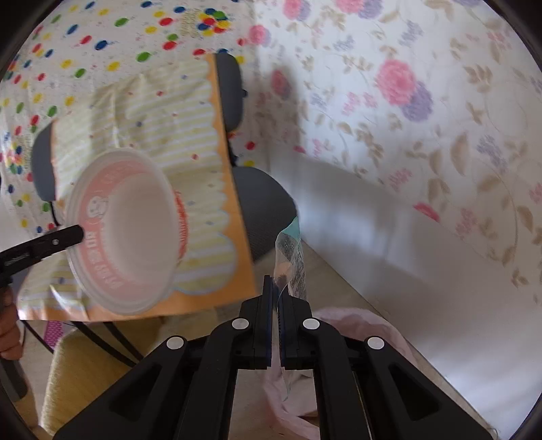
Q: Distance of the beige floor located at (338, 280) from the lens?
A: About 76.6 cm
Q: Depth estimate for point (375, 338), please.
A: About 6.4 cm
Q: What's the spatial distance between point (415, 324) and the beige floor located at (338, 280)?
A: About 35.1 cm
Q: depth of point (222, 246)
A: About 26.7 cm
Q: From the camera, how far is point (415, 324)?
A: About 47.7 cm
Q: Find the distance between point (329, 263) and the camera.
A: About 82.2 cm
